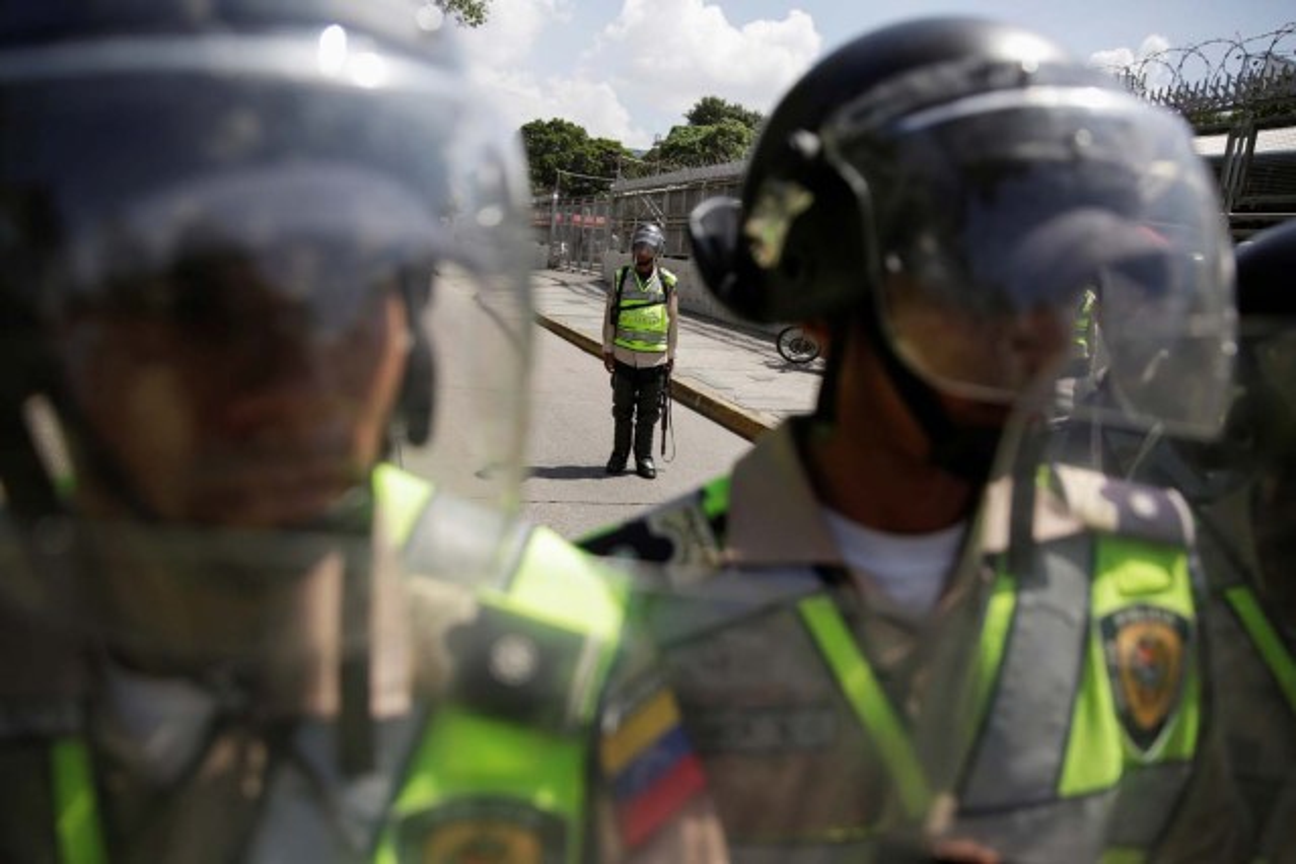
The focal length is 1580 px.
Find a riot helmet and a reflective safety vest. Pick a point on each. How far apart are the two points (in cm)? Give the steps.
Riot helmet: at (982, 222), depth ≈ 108.0 cm
Reflective safety vest: at (1065, 676), depth ≈ 110.5 cm
Gap across the image ≈ 32.1 cm
Depth gap = 110.5 − 108.0 = 2.5 cm
Distance = √(gap across the image² + depth gap²) = √(32.1² + 2.5²) = 32.2 cm
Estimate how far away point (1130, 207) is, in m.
1.10
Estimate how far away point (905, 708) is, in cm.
106.9
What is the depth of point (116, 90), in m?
0.84
